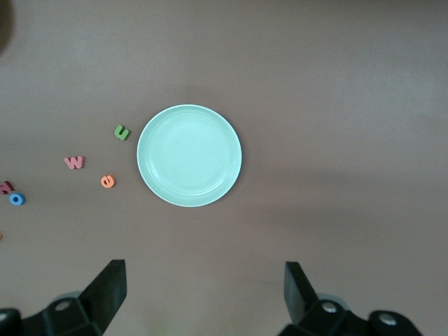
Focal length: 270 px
<question>To pick up the green plate, how wide is it across? No need to be exact.</question>
<answer>about 8 inches</answer>
<question>How far does the green plate lie from the point of view of this shot? No need to be exact.</question>
<answer>about 21 inches</answer>
